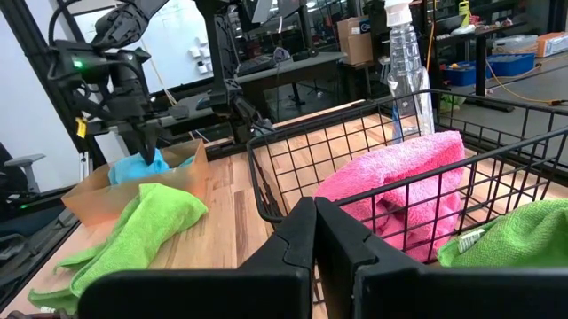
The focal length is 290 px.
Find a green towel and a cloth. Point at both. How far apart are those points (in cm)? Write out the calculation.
Green towel: pixel (164, 211), depth ≈ 42.0 cm
Cloth: pixel (129, 169), depth ≈ 55.9 cm
Offset across the image ≈ 14.2 cm
Depth offset = 55.9 − 42.0 = 13.9 cm
Distance = √(offset across the image² + depth offset²) = √(14.2² + 13.9²) = 19.9 cm
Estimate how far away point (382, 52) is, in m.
2.36
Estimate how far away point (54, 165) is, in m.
2.74
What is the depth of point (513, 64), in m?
3.51
